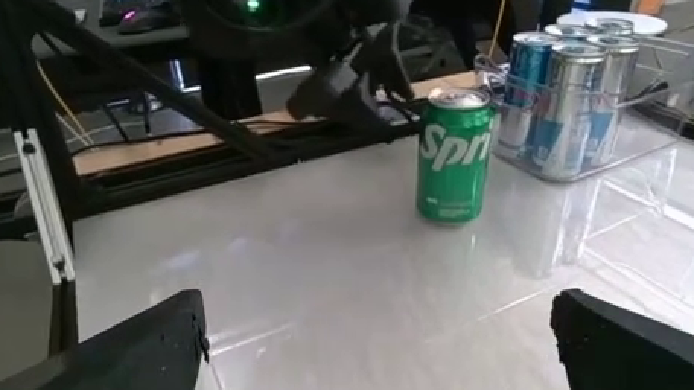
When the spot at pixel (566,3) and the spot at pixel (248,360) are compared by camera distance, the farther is the spot at pixel (566,3).
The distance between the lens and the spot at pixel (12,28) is 0.44 metres.
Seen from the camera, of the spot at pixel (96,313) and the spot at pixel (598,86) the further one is the spot at pixel (598,86).
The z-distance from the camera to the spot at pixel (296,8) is 0.42 metres.
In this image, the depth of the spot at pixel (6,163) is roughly 2.65 metres.
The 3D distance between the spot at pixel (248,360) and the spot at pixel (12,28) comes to 0.36 metres.
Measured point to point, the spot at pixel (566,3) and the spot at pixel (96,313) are 2.74 metres apart.
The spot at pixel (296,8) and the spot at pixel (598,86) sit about 0.32 metres from each other.
